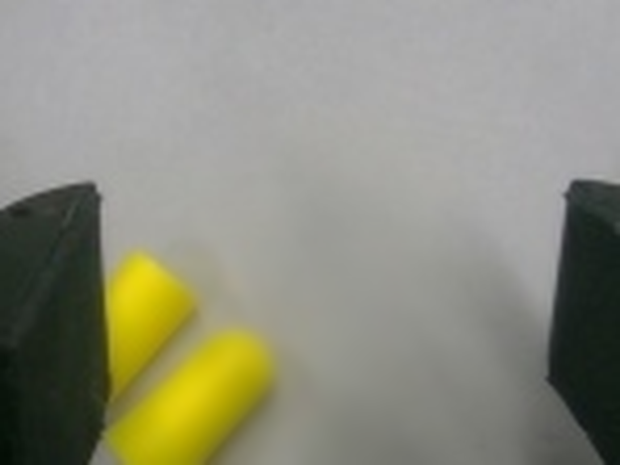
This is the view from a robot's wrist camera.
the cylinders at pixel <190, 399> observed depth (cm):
11.9
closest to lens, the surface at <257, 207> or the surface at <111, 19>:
surface at <257, 207>
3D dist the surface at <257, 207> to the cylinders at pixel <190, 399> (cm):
3.5
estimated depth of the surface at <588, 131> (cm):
13.5
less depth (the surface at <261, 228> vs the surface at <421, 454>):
surface at <421, 454>
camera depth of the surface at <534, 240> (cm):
13.0
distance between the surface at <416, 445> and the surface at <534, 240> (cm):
3.3
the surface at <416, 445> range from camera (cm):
12.0
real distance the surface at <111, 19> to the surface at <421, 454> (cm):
9.7
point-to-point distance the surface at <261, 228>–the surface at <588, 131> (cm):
5.0
